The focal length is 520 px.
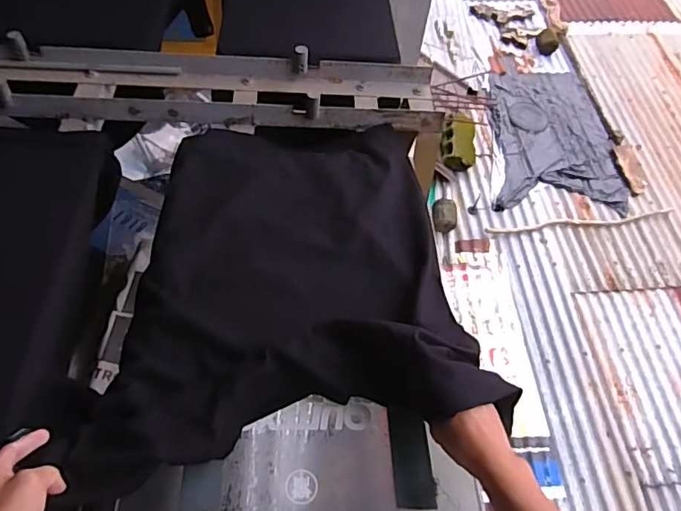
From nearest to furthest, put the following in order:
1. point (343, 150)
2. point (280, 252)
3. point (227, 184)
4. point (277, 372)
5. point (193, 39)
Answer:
point (277, 372)
point (280, 252)
point (227, 184)
point (343, 150)
point (193, 39)

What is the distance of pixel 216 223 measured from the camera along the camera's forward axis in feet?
2.708

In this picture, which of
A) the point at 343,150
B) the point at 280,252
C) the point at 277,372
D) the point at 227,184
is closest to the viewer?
the point at 277,372

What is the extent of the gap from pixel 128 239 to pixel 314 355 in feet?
3.786

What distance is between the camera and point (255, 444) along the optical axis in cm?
104.1

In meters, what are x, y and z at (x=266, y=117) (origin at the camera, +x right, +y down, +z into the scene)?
(-0.144, -0.268, 1.004)

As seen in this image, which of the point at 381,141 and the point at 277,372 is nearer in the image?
the point at 277,372

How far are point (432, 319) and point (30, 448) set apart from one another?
0.502 meters

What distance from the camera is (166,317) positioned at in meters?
0.710

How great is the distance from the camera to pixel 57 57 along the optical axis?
1067mm

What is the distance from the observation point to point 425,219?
0.846 meters

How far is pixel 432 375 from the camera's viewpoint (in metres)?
0.591

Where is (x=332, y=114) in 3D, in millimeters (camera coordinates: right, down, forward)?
(-16, -277, 1012)

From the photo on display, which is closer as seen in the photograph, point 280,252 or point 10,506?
point 10,506

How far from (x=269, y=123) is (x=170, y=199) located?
0.897 feet

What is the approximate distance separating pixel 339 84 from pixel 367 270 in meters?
0.518

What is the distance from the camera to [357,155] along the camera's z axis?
0.966 meters

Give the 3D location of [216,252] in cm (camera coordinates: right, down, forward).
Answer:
(-19.0, -0.5, 79.2)

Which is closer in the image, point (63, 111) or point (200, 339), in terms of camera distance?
point (200, 339)

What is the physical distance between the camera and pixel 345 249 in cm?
80.7

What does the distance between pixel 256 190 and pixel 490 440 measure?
0.541 meters

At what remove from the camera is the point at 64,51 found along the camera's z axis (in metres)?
1.074

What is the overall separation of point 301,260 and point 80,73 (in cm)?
68.2
